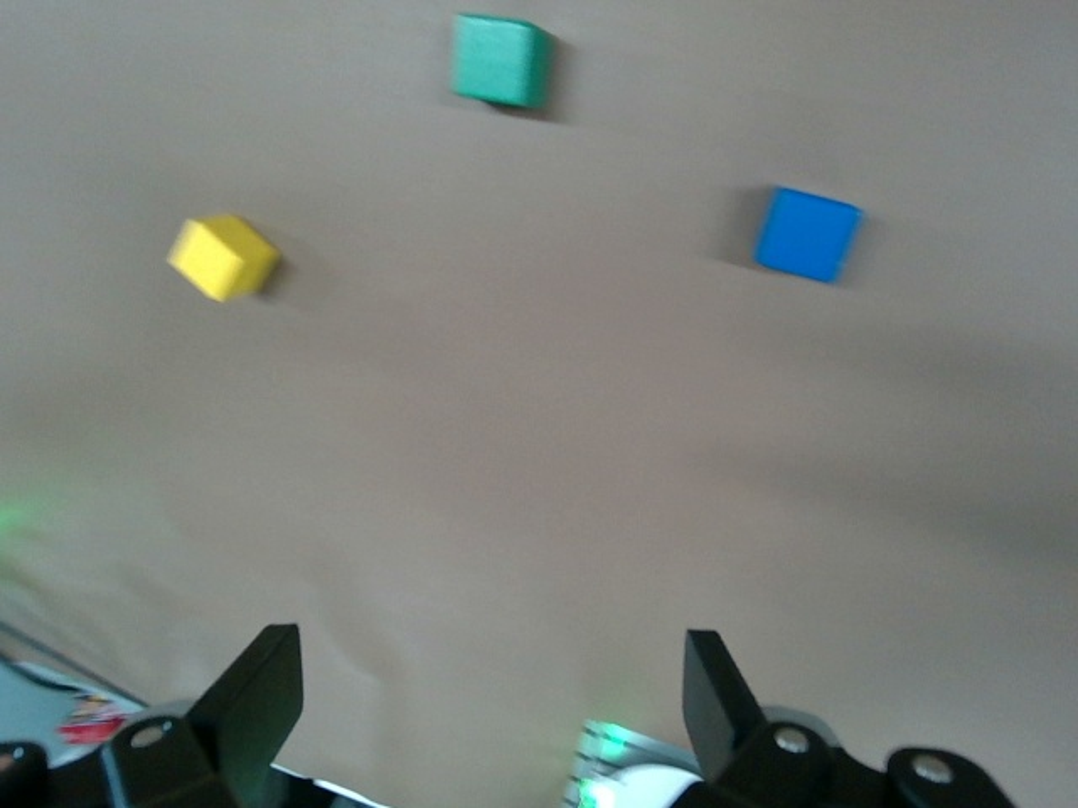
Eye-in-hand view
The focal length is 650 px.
the blue block at (805, 236) width across (mm): 53
the blue block at (805, 236)/the yellow cube at (219, 251) closer to camera: blue block
depth to the green cube at (502, 54) (mm): 418
